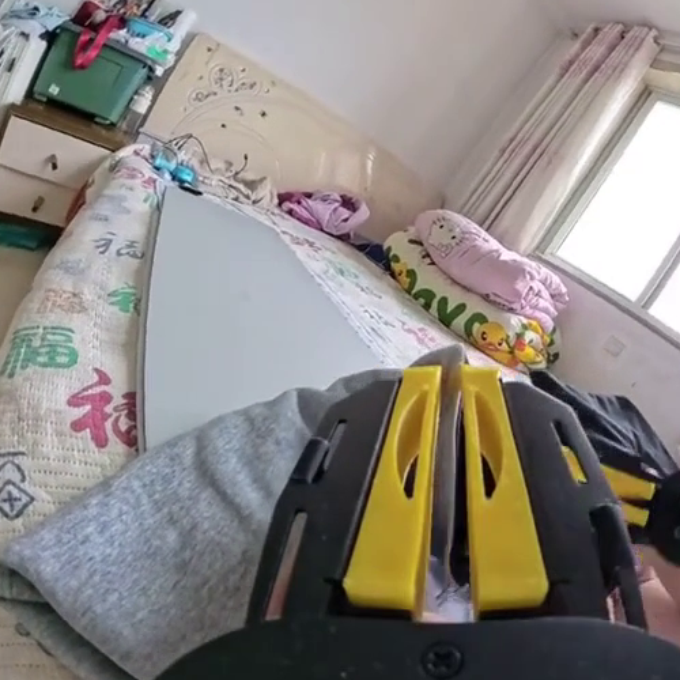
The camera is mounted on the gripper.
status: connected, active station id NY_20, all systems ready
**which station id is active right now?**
NY_20

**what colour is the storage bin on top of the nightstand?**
dark green

**How far is pixel (317, 70) away from pixel (280, 180) (m)? Round it. Answer in JSON.**
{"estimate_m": 0.7}

**I'd like to know the distance between the white board near (216, 321) and pixel (626, 51). Measure in m. Round it. Answer in JSON.**
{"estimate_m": 3.1}

**For my depth test, please say which of the white board near (216, 321) and pixel (342, 438) is the farther object. Answer in JSON.**
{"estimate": "white board near (216, 321)"}

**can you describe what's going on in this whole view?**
a black and yellow gripper is holding up some gray fabric over a bed with a character-patterned cover and a flat gray board on it. folded pink bedding and a yellow duck print sit near the window, and a nightstand with a green bin is over on the left. a second similar gripper is partly visible at the right edge.

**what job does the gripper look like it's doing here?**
handling or folding clothes on a bed

